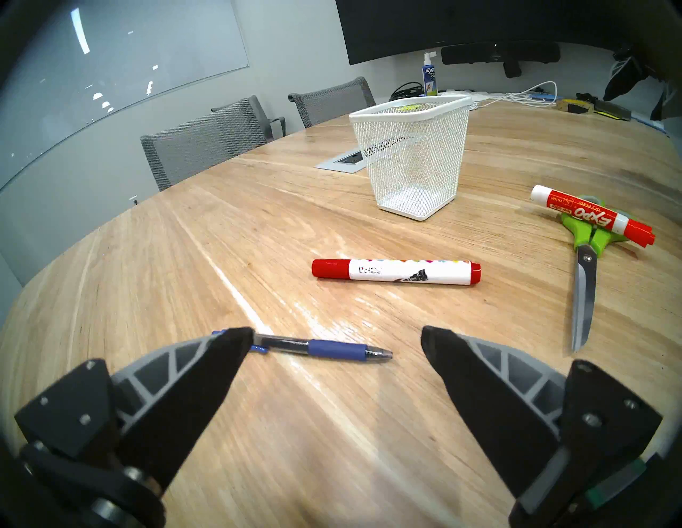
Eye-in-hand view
(1) Quick one: the surface at [454, 431] or the surface at [424, 250], which is farther out from the camera? Answer in JSON.
Solution: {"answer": "surface at [424, 250]"}
(2) Checking: how far is the surface at [424, 250] from the surface at [256, 56]? (Unit: inches) Answer in JSON.
Solution: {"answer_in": 103.8}
(3) Find the depth of the surface at [174, 220]. (Unit: inches) Answer in JSON.
Solution: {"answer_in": 18.6}
(4) how far the surface at [567, 162] from the surface at [382, 254]
(Unit: inches) Answer in JSON.
Solution: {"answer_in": 13.2}
(5) For this image, determine the depth of the surface at [256, 56]. (Unit: inches) Answer in JSON.
Solution: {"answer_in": 79.1}
(6) what is the distance from camera to the surface at [382, 254] minus the distance to the surface at [268, 388]
(Unit: inches) Answer in JSON.
Solution: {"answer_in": 3.4}
(7) What's the camera's distance to the surface at [567, 162]? (Unit: inches) Answer in JSON.
Solution: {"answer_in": 12.8}
(8) how far between the surface at [174, 220] and the surface at [454, 431]
(Unit: inches) Answer in JSON.
Solution: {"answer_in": 21.4}
